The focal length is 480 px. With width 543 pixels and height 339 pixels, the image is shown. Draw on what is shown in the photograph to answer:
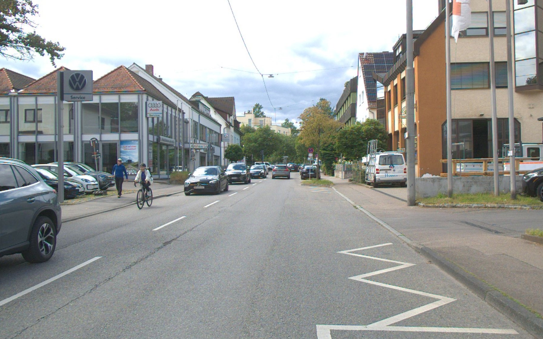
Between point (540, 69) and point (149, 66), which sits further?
point (149, 66)

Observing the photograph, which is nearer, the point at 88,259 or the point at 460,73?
the point at 88,259

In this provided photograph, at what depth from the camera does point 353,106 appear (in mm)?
59497

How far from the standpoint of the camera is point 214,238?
9.92 meters

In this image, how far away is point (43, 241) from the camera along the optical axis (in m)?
7.93

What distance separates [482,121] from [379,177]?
8.55m

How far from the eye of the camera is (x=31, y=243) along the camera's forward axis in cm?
746

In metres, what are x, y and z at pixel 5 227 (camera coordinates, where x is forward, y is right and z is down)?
(6.92, -3.75, 0.78)

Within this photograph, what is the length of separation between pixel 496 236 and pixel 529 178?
269 inches

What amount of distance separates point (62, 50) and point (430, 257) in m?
11.1

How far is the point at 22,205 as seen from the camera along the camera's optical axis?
7242 millimetres

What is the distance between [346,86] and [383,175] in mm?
38526

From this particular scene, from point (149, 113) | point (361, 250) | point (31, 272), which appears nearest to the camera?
point (31, 272)

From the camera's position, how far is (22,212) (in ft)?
23.6

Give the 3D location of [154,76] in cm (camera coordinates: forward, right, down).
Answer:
(5826, -1403, -1065)

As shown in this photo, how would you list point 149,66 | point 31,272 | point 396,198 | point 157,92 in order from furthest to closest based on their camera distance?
point 149,66, point 157,92, point 396,198, point 31,272

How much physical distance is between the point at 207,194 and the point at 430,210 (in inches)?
525

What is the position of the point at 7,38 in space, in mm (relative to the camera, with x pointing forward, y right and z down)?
(13878, -7511, -3558)

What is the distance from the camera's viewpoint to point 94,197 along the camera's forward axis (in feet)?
72.6

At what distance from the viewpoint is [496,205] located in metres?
14.7

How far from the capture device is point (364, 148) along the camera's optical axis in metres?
35.1

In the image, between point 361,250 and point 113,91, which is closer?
point 361,250

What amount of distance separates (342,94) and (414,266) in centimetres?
6456
